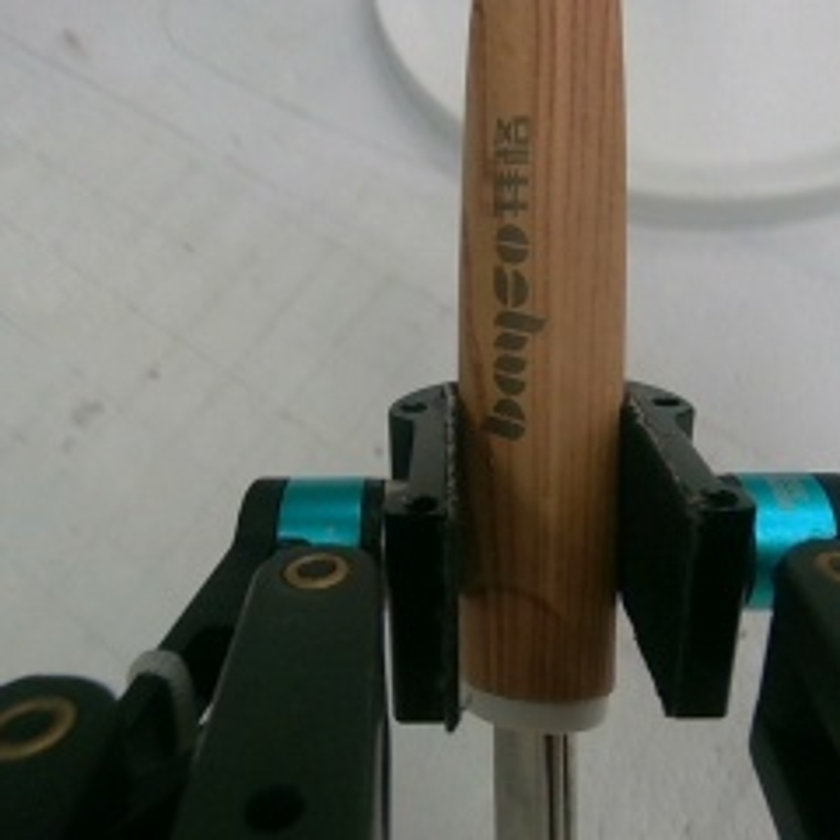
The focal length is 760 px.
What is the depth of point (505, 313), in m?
0.09
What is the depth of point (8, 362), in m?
0.21
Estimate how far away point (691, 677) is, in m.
0.08
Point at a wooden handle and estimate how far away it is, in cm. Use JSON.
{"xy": [544, 89], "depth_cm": 8.7}
